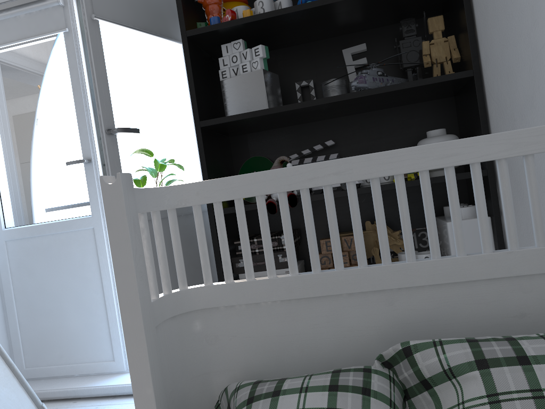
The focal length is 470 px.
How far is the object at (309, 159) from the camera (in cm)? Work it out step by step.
Endpoints: (289, 162), (335, 144)
Physical span ≈ 18.5 cm
Apparent span = √((335 − 289)² + (162 − 144)²) = 49 px
Distance from the camera = focal length × physical span ÷ apparent span = 470 × 18.5 ÷ 49 = 177.4 cm
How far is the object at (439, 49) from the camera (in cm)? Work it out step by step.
Endpoints: (434, 16), (446, 74)
Physical span ≈ 19.5 cm
Apparent span = √((446 − 434)² + (74 − 16)²) = 59 px
Distance from the camera = focal length × physical span ÷ apparent span = 470 × 19.5 ÷ 59 = 155.3 cm
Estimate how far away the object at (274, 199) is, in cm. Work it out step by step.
Endpoints: (282, 155), (292, 207)
Physical span ≈ 17.1 cm
Apparent span = √((292 − 282)² + (207 − 155)²) = 53 px
Distance from the camera = focal length × physical span ÷ apparent span = 470 × 17.1 ÷ 53 = 151.6 cm
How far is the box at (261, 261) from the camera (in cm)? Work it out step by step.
Endpoints: (235, 276), (301, 269)
Physical span ≈ 24.9 cm
Apparent span = √((301 − 235)² + (276 − 269)²) = 66 px
Distance from the camera = focal length × physical span ÷ apparent span = 470 × 24.9 ÷ 66 = 177.3 cm
